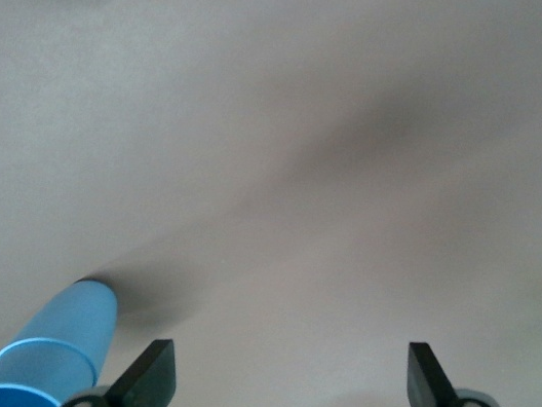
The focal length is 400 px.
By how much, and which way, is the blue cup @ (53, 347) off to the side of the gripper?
left by 202 mm
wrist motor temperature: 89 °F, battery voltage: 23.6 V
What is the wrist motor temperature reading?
89 °F
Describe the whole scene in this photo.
A plain, pale grey surface fills most of the view, with soft shadows running across it. A blue, cup-like object is partly in view at the lower left, and the two dark jaws of a gripper stick up from the bottom edge.
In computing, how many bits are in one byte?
Eight bits
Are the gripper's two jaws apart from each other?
Yes, there is a wide gap between them.
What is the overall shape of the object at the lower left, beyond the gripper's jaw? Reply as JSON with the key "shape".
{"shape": "cylindrical"}
